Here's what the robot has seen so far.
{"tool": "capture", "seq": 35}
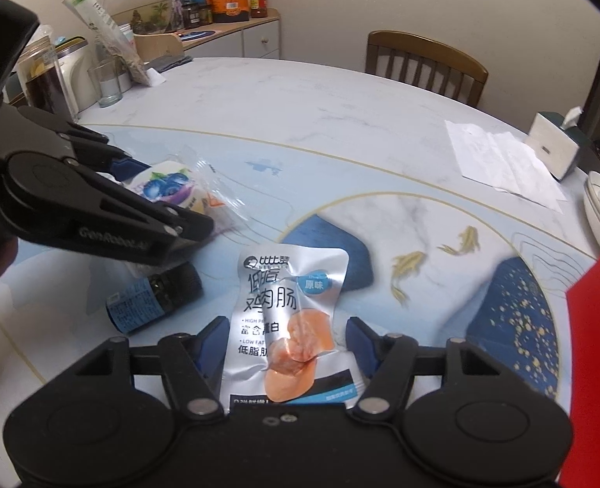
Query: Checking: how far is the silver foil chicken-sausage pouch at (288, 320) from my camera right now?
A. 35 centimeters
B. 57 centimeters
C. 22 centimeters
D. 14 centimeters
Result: D
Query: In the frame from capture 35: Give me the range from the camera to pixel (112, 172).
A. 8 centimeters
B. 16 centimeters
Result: B
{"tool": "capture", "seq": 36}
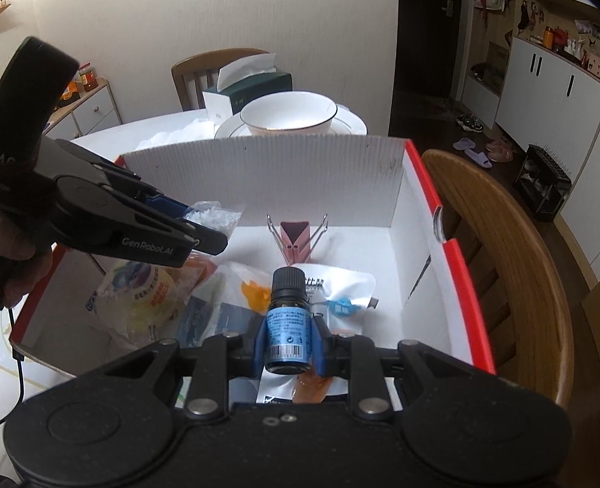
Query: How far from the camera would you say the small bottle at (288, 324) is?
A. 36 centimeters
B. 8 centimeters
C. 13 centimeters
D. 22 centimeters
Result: C
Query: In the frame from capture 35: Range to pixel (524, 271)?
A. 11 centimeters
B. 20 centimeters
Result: B
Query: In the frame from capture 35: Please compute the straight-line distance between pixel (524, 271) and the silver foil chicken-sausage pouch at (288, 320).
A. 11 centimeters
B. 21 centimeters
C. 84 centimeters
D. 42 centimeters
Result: B
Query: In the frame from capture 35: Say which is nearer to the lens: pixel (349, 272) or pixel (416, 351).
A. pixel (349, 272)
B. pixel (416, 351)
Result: B
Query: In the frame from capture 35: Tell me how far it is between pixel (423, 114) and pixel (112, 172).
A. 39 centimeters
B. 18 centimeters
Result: A
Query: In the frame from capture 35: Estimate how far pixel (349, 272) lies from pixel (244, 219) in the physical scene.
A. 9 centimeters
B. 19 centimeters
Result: A
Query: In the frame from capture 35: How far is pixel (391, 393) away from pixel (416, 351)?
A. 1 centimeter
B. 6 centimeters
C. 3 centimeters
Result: C
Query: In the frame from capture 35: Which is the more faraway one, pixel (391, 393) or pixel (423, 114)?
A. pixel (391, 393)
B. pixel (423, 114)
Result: B
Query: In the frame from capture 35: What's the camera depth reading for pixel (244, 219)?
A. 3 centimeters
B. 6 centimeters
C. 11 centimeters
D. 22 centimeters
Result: D
